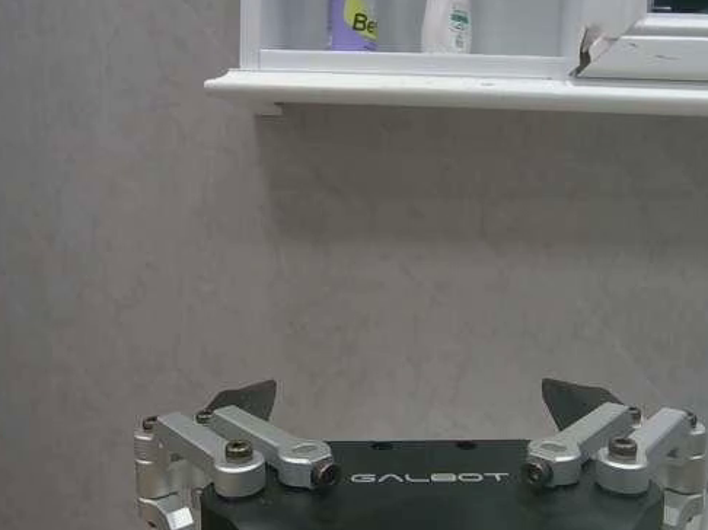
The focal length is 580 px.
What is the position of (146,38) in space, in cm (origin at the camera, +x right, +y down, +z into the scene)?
(-21.4, -23.5, 59.7)

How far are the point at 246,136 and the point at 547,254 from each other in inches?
13.01

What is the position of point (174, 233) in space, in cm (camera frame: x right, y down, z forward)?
(-19.2, -3.4, 62.1)

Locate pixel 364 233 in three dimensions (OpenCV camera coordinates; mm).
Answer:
(11, -33, 594)

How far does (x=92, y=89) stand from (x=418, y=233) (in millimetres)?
376

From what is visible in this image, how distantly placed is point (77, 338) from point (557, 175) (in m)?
0.548

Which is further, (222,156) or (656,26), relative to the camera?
(222,156)

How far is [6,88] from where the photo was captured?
624 millimetres

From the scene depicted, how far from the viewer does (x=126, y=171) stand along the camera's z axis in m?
0.619

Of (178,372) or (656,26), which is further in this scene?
(178,372)

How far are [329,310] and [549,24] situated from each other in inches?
14.24

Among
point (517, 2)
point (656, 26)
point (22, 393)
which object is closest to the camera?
point (656, 26)

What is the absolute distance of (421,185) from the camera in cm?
58.0

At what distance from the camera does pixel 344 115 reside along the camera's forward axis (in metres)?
0.583

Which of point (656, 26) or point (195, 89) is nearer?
point (656, 26)

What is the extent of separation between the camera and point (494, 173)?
1.868 ft

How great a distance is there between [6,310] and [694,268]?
742 millimetres

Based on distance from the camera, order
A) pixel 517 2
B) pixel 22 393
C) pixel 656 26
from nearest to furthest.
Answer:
pixel 656 26 < pixel 517 2 < pixel 22 393

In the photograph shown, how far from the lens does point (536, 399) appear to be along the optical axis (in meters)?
0.598

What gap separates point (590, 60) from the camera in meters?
0.444

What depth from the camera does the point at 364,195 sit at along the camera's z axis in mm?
589

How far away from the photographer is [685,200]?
1.795 ft

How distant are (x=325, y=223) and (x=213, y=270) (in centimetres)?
13.2
